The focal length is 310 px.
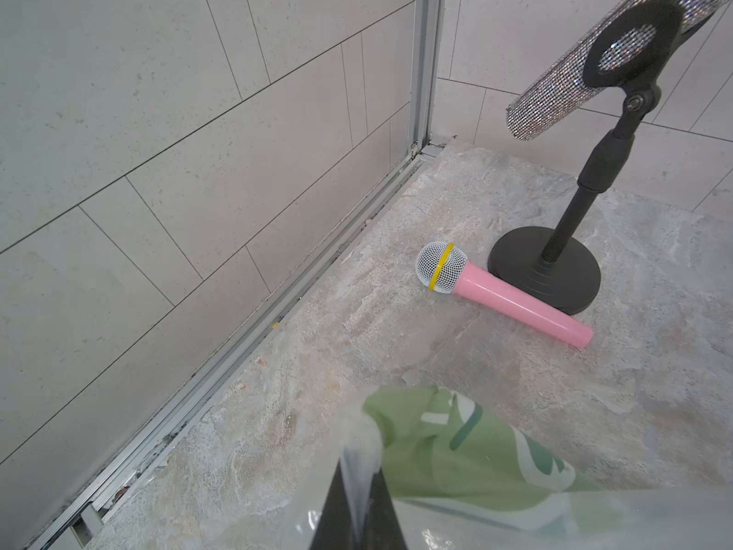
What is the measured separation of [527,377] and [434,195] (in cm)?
25.1

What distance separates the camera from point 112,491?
0.26 meters

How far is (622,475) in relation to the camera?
233 mm

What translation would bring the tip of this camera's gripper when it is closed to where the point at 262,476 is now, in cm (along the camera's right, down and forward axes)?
(-8.6, 10.3, 15.6)

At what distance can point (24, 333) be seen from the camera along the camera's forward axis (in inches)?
8.34

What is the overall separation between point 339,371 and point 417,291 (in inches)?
4.69

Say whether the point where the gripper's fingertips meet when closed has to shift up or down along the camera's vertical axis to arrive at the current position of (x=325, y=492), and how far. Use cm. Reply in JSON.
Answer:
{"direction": "down", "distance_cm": 10.7}

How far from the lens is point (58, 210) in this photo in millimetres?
203

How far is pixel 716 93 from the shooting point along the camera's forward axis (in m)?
0.36

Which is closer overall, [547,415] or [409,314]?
[547,415]

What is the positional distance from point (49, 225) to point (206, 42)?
0.530ft

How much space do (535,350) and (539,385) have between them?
3.2 centimetres

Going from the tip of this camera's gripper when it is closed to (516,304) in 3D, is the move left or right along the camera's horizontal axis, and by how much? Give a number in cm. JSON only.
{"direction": "right", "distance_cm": 14.7}

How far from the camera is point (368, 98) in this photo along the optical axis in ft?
1.31

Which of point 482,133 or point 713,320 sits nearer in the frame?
point 713,320

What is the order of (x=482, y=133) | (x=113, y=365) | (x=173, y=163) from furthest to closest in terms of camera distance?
(x=482, y=133), (x=113, y=365), (x=173, y=163)

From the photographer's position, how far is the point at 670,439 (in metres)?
0.24

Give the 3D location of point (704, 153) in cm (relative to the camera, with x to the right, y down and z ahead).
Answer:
(40.7, -13.7, 38.3)

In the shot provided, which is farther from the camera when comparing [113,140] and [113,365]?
[113,365]

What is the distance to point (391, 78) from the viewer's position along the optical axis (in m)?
0.42

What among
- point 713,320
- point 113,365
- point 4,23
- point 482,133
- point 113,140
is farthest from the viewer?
point 482,133

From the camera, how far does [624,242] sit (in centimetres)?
36.0

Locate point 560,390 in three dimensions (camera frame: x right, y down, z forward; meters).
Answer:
(0.172, 0.097, 0.272)

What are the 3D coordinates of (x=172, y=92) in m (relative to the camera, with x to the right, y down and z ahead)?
(-0.142, -0.124, 0.228)

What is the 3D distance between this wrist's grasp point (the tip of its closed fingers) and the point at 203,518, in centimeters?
22.9

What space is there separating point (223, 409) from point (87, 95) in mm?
244

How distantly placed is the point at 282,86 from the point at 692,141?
48.3cm
